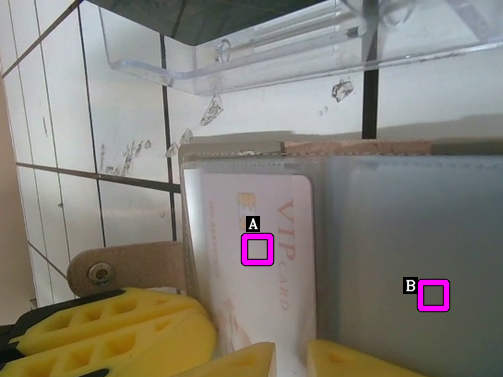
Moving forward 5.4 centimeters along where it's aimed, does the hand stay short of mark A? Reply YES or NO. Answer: NO
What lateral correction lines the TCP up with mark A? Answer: Roughly 1.0 centimeters to the left.
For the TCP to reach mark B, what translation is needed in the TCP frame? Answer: 2.7 centimeters to the right, 2.9 centimeters up and 1.1 centimeters back to reach mark B.
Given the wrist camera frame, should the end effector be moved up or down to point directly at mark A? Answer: Camera frame says up.
